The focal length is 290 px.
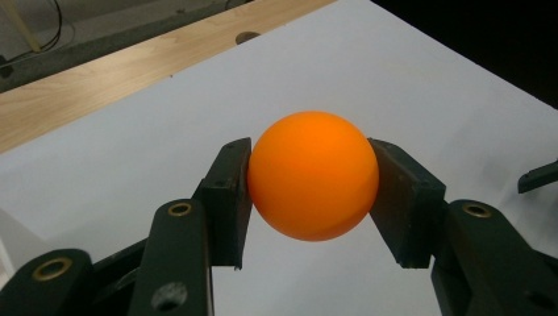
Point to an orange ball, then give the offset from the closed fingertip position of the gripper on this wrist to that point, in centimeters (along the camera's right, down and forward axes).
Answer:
[312, 175], offset (0.0, 0.3, -3.0)

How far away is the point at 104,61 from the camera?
1.230 ft

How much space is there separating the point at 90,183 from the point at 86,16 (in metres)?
1.606

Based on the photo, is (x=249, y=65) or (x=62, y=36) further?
(x=62, y=36)

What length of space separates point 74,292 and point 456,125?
425 millimetres

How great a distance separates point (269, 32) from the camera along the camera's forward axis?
42.7 cm

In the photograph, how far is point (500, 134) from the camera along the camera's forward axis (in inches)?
14.79

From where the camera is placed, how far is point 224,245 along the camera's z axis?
79 millimetres

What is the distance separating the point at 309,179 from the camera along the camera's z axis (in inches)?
3.21

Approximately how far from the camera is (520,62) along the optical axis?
544mm

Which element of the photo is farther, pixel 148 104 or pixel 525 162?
pixel 525 162

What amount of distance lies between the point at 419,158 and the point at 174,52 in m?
0.355

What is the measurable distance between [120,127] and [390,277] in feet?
0.996

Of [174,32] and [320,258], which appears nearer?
[320,258]

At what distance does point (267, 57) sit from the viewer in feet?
1.290

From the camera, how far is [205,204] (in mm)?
75

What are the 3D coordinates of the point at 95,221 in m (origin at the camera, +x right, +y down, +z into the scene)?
(-0.158, 0.055, 0.244)

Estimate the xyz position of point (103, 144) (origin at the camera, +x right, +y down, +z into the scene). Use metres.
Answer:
(-0.177, -0.014, 0.286)
